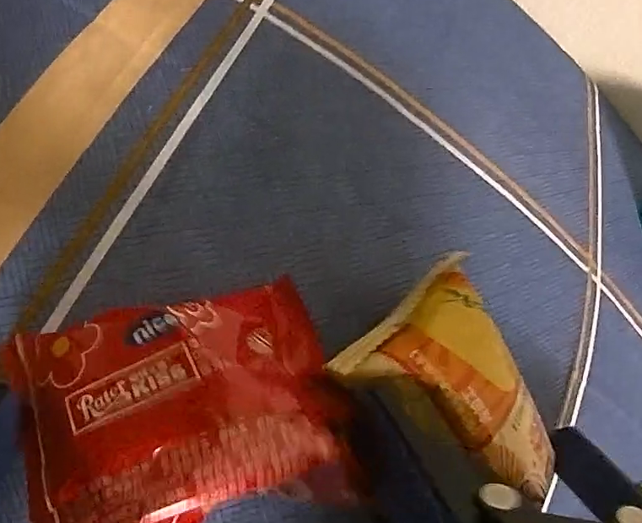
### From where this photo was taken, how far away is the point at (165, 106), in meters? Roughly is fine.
0.15

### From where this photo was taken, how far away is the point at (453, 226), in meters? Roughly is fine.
0.19

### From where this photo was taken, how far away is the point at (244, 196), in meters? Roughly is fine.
0.15

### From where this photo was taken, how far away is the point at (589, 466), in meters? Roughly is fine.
0.17

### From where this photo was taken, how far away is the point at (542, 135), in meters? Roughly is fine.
0.25

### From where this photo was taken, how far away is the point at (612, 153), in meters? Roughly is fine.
0.30

